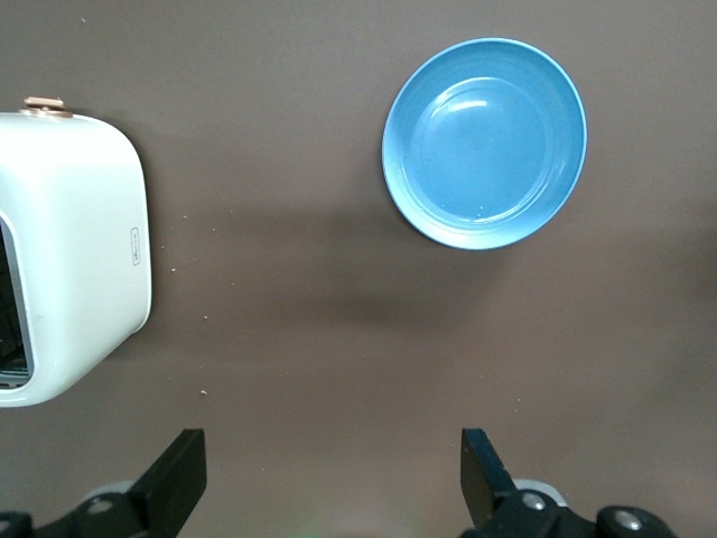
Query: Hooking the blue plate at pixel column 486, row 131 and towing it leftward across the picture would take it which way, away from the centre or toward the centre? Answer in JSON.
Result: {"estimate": "toward the centre"}
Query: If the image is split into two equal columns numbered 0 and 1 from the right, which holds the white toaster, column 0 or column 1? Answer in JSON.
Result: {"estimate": "column 1"}
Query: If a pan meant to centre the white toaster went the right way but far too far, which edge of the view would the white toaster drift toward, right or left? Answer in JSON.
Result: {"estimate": "right"}
